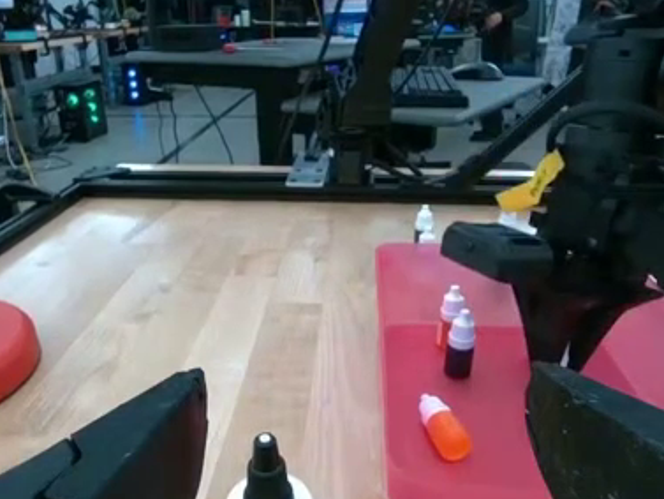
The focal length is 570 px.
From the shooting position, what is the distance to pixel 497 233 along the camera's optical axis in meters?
0.335

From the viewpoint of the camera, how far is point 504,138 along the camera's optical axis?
767 millimetres

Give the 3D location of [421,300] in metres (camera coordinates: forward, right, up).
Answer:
(0.471, 0.073, -0.043)

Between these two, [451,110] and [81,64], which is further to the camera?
[81,64]

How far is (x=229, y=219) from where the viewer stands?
0.723 meters

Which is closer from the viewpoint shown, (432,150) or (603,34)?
(603,34)

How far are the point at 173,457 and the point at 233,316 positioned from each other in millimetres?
412

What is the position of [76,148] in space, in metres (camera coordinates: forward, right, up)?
(4.054, -1.835, 0.717)

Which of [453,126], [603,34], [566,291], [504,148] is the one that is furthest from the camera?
[453,126]

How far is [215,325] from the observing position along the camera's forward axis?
0.473m

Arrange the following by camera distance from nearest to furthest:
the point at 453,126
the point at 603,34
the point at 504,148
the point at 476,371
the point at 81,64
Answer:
the point at 603,34
the point at 476,371
the point at 504,148
the point at 453,126
the point at 81,64

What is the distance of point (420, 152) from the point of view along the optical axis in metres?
1.071

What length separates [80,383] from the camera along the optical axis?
396mm

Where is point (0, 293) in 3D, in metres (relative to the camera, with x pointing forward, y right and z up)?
(0.526, -0.315, -0.042)

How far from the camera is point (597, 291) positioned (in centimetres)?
31.7

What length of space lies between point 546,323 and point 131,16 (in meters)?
4.923

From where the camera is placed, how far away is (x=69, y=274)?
22.24 inches

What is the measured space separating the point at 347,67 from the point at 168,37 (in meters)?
0.769

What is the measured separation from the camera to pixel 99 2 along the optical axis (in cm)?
441.9

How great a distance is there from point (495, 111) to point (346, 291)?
0.765m

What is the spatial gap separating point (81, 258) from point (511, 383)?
0.452m

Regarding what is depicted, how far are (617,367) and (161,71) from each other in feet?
3.800

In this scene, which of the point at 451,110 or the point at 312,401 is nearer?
the point at 312,401
